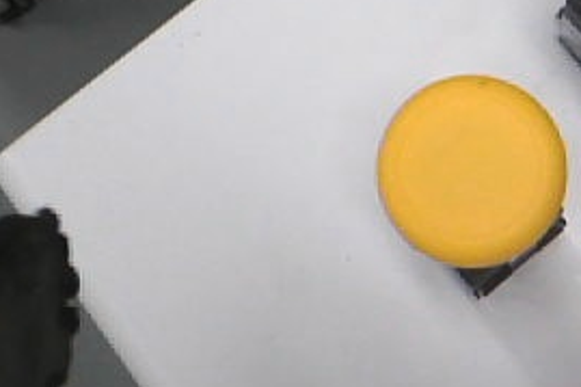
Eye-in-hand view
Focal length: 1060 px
Depth of the yellow button located at (x=474, y=154) from the viewer in metres?
0.230
Give your best guess for how wide the yellow button located at (x=474, y=154) is. Use metres.
0.040
